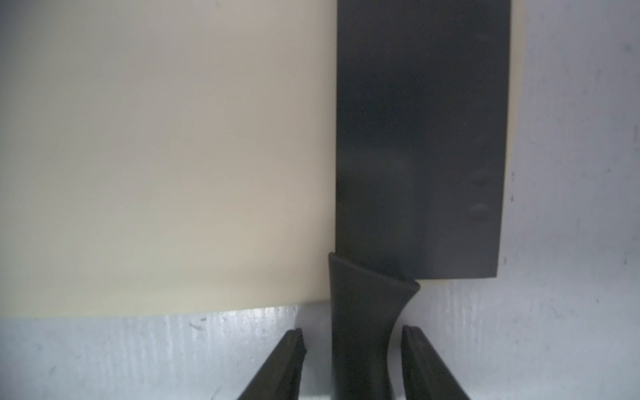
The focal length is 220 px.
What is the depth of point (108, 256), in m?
0.092
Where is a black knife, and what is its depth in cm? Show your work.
Position in the image: (422, 139)
Edge pixels: (336, 196), (501, 202)
Apparent size = sqrt((501 - 336)^2 + (202 - 196)^2) = 165 px
Actual size ≈ 6.8 cm
Depth = focal length * actual size / apparent size = 220 * 6.8 / 165 = 9.1 cm
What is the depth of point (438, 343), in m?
0.098
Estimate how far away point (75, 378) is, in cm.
9.8
